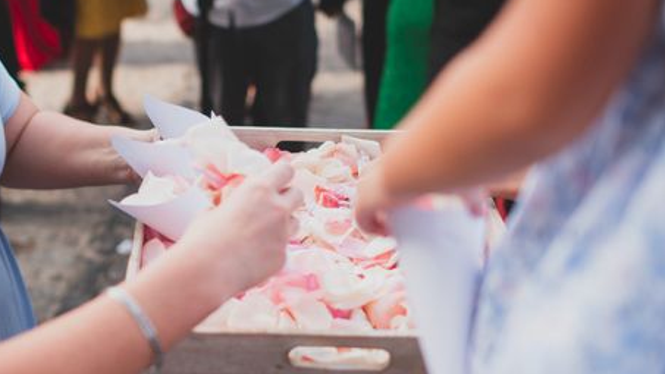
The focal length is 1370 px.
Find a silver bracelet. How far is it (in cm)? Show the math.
Location: (140, 321)
Endpoints: (116, 286), (163, 360)
Apparent size = √((163 − 116)² + (360 − 286)²) = 88 px
Physical size ≈ 7.1 cm
Depth = focal length × physical size / apparent size = 1370 × 7.1 / 88 = 110.5 cm
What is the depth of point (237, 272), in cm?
116.2
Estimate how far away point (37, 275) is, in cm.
278.3
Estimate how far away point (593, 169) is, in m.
1.01
